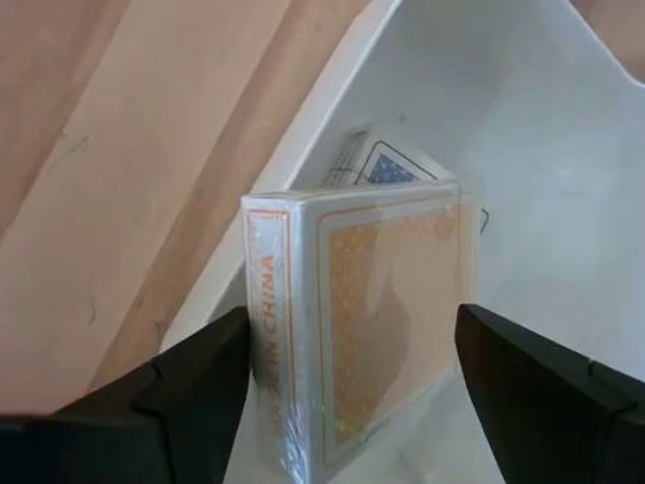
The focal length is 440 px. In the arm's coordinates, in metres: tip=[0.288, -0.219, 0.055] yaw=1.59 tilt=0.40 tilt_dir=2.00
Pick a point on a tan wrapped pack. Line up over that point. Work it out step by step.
Tan wrapped pack: pixel (355, 309)
Where the gripper would land: (359, 322)
Error right in the picture ~ -0.004 m
Error up in the picture ~ 0.005 m
Picture right, in the arm's axes = (cos(yaw), sin(yaw)) = (cos(1.59), sin(1.59)) = (-0.019, 1.000)
Picture up, in the arm's axes = (-sin(yaw), cos(yaw)) = (-1.000, -0.019)
Move = error right * picture right + error up * picture up = -0.004 * (-0.019, 1.000) + 0.005 * (-1.000, -0.019) = (-0.005, -0.004) m
Target = tip + move = (0.288, -0.219) + (-0.005, -0.004) = (0.283, -0.223) m
Distance to move = sqrt((-0.005)**2 + (-0.004)**2) = 0.006 m
Lined up to begin with (within 0.02 m)? 0.006 < 0.02, so yes
